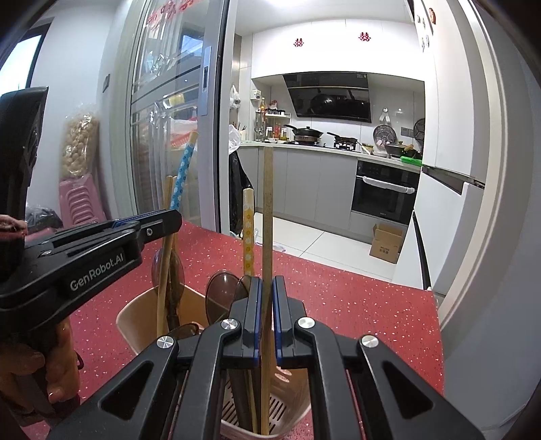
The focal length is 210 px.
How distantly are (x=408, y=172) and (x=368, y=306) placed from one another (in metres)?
1.534

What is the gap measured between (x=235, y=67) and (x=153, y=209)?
2.207 meters

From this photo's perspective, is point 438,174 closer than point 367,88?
Yes

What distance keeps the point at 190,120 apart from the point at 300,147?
143.1cm

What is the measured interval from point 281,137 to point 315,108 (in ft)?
1.819

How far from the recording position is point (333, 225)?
6.270ft

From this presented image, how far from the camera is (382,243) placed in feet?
4.810

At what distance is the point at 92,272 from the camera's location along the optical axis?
0.060 meters

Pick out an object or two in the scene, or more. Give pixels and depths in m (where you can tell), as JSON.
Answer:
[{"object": "plain chopstick", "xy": [267, 203], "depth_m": 0.127}, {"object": "blue chopstick", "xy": [182, 170]}]

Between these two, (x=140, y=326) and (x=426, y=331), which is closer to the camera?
(x=140, y=326)

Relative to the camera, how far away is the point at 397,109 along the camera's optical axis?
1536mm

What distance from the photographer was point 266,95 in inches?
87.01

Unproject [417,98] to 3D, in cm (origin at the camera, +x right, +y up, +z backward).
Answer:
(154.8, 134.4, -134.4)

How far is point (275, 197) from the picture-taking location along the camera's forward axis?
2.202m

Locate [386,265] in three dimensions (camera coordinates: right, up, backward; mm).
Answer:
(958, -270, -1419)

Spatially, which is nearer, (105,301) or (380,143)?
(105,301)

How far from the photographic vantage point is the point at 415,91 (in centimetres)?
131.8

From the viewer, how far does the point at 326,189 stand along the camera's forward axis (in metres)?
1.833
